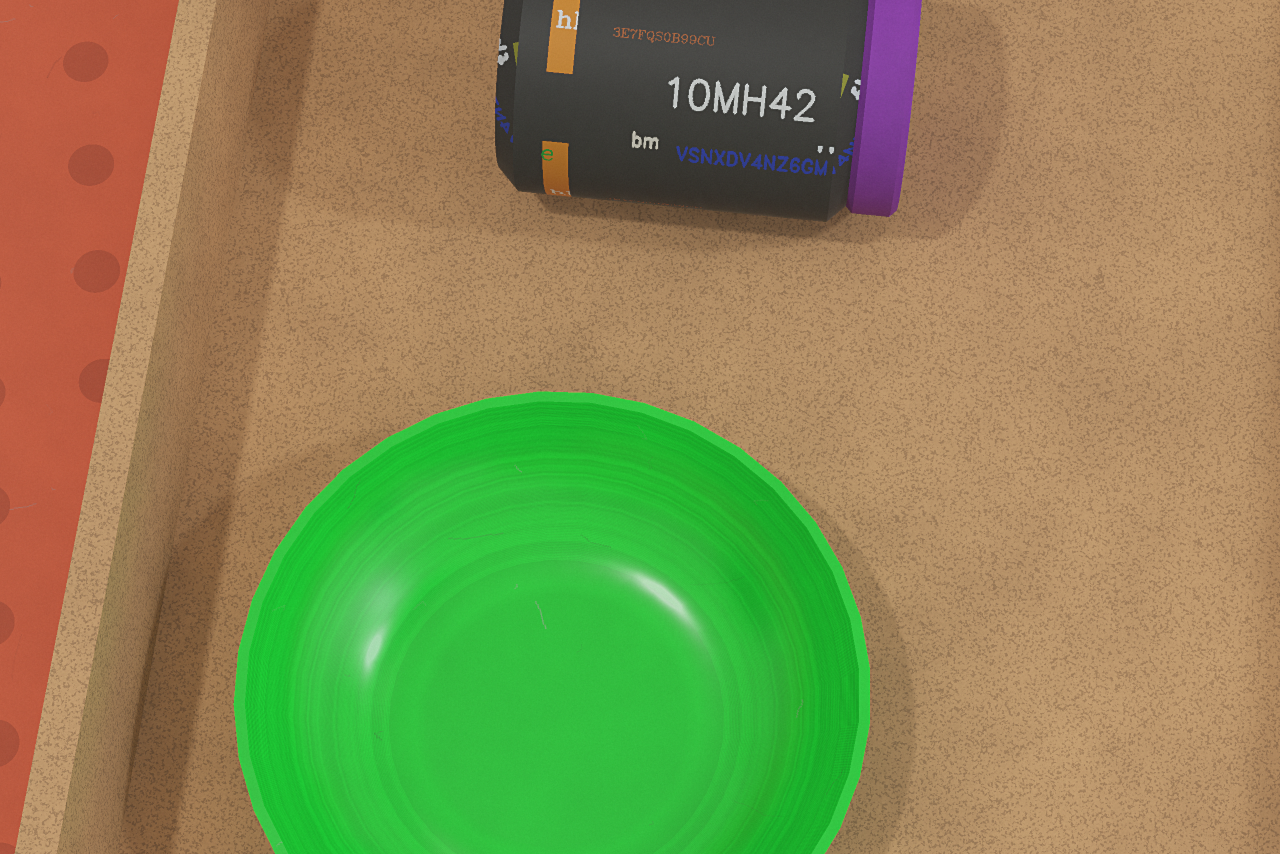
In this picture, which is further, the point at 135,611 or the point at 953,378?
the point at 953,378

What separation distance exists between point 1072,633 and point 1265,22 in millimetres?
209

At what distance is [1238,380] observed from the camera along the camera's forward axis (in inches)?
33.83

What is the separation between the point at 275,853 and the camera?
0.77 m

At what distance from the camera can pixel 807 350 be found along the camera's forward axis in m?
0.86

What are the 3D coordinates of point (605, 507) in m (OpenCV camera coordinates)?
(-0.010, 0.023, 0.833)

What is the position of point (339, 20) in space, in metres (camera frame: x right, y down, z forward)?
(-0.093, -0.126, 0.905)

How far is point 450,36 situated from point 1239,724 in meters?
0.32

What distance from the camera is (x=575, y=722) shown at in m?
0.82

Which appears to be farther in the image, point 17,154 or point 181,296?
point 17,154

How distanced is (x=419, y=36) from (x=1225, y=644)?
306mm

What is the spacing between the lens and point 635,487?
83.0cm

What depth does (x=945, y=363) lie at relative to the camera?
86.2 centimetres

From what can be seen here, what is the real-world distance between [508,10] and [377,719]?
0.20m

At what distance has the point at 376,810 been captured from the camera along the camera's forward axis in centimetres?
80.5

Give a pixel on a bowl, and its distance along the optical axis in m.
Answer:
[553,646], 0.827 m

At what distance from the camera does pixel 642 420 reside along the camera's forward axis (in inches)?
32.25
